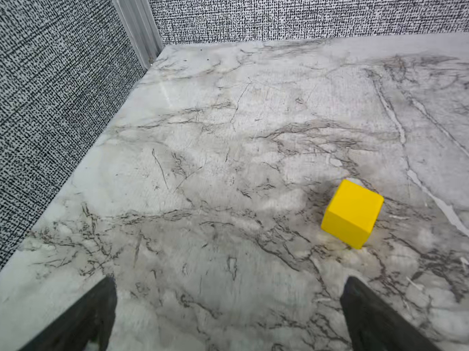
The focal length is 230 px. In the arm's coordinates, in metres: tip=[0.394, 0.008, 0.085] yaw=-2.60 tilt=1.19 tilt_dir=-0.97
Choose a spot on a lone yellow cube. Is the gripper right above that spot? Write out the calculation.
Lone yellow cube: pixel (351, 213)
Going straight down, the gripper lands at: (240, 317)
Gap right in the image ≈ 0.079 m
Gap up in the image ≈ 0.050 m
Image right, in the arm's axes = (cos(yaw), sin(yaw)) = (cos(-2.60), sin(-2.60)) = (-0.857, -0.516)
Image up, in the arm's axes = (-sin(yaw), cos(yaw)) = (0.516, -0.857)
Move = gap right · image right + gap up · image up = 0.079 · (-0.857, -0.516) + 0.050 · (0.516, -0.857) = (-0.042, -0.084) m
Target = tip + move = (0.394, 0.008) + (-0.042, -0.084) = (0.352, -0.076) m
Length of the move = √((-0.042)² + (-0.084)²) = 0.094 m
Lined up (within 0.02 m)? 0.094 ≥ 0.02, so no
